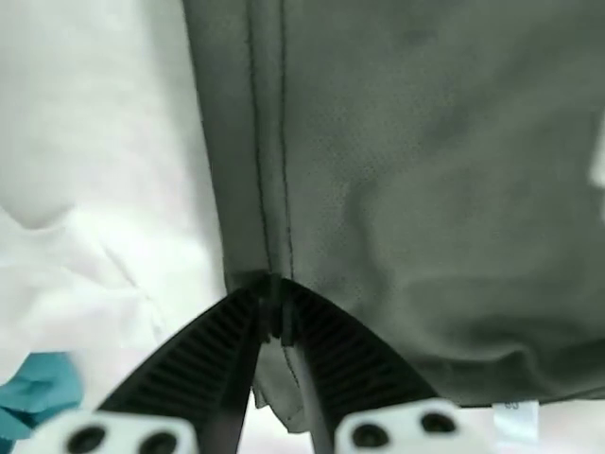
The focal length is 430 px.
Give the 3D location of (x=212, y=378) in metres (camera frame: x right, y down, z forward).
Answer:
(-0.019, 0.031, 0.088)

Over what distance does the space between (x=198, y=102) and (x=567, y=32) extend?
9.1cm

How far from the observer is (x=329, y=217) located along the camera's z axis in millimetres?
128

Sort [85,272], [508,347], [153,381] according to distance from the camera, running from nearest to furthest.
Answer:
1. [153,381]
2. [85,272]
3. [508,347]

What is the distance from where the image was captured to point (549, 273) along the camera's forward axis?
0.149 m

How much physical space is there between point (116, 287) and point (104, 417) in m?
0.068

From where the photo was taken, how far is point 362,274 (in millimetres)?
141

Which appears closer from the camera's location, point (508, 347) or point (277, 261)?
point (277, 261)

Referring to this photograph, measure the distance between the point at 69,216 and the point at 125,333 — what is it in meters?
0.053

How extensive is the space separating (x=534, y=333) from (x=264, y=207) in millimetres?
118

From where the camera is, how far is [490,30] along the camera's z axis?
10.3 centimetres

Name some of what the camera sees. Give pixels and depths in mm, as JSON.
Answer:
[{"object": "stitched hem", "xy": [269, 246], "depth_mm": 130}, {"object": "white shirt", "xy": [84, 236], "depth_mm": 121}]

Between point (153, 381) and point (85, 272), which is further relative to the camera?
point (85, 272)

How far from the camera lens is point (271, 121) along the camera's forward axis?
0.356 ft

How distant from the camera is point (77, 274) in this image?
0.127 metres

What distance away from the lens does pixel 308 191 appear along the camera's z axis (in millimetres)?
122

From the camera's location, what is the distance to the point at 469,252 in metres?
0.140

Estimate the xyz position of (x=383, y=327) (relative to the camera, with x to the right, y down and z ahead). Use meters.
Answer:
(0.030, 0.037, 0.156)
